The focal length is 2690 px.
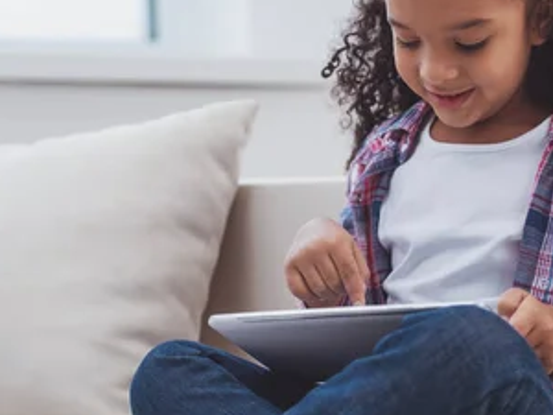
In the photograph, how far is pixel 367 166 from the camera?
2.59m

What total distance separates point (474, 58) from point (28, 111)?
1.24 m

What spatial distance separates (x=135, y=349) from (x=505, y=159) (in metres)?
0.49

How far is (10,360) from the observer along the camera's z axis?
8.71 ft

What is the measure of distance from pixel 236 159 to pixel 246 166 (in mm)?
946

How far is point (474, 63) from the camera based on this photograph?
2348mm

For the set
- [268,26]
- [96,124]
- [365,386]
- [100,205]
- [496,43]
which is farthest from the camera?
[268,26]

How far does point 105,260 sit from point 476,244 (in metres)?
0.50

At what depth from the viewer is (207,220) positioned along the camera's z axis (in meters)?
2.85

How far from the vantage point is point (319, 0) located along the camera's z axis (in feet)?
14.4

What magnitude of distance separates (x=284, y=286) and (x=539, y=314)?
0.77 meters

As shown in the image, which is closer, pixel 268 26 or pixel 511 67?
pixel 511 67

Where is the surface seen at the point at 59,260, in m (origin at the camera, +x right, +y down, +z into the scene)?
(-0.22, 0.05, 2.74)

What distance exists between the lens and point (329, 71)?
2721mm

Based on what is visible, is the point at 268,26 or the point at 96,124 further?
the point at 268,26

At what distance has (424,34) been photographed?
2346 mm

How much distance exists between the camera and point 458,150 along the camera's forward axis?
2492 millimetres

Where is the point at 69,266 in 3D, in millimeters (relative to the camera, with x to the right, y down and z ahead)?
(-211, 60, 2740)

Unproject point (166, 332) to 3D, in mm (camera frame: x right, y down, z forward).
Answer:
(-113, 129, 2772)

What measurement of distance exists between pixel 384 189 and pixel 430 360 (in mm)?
630

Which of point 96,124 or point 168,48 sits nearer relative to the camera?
point 96,124

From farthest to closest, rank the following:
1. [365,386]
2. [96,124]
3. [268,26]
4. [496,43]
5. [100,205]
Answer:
1. [268,26]
2. [96,124]
3. [100,205]
4. [496,43]
5. [365,386]

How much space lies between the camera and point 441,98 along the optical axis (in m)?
2.40
